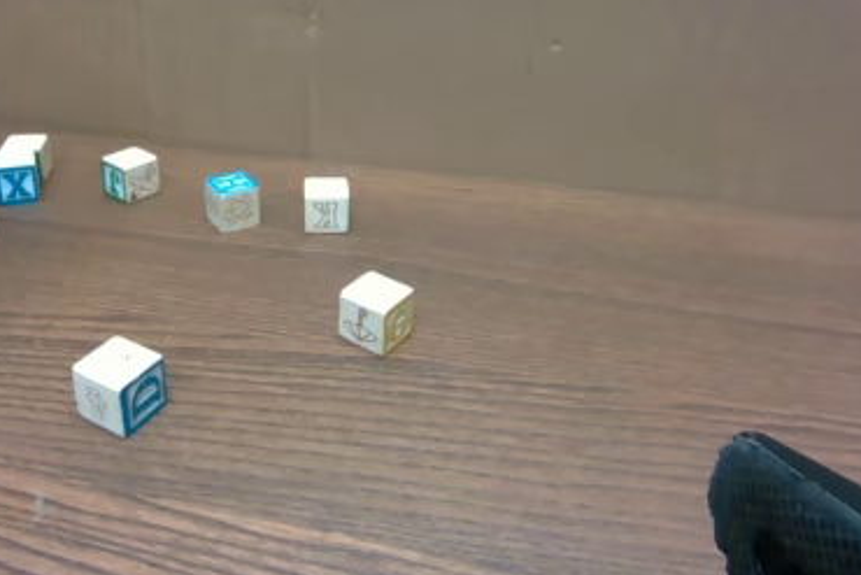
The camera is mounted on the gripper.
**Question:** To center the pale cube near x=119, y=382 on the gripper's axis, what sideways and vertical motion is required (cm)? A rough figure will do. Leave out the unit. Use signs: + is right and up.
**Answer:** -11, -15

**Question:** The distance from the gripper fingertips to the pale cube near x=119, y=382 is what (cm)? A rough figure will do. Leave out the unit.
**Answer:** 27

